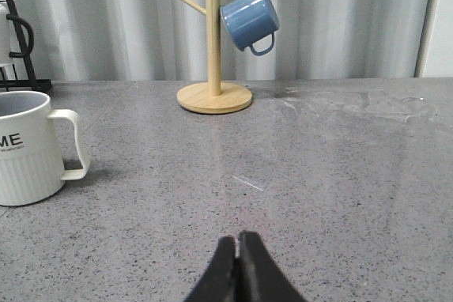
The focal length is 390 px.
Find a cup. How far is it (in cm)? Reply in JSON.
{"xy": [20, 148], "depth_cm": 36.8}
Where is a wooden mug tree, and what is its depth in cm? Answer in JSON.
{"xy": [214, 96], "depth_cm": 64.9}
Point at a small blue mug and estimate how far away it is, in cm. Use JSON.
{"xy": [249, 19], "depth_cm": 56.4}
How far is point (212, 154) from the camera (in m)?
0.491
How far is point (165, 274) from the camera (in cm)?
30.7
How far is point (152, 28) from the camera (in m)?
0.755
